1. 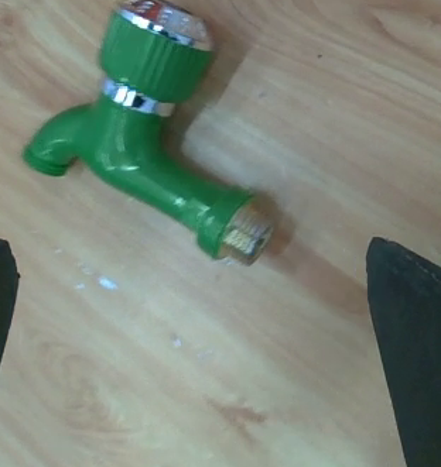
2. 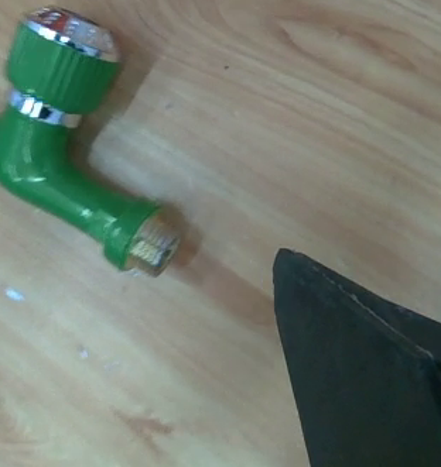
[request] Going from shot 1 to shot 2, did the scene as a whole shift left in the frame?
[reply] yes
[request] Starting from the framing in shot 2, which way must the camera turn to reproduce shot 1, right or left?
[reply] left
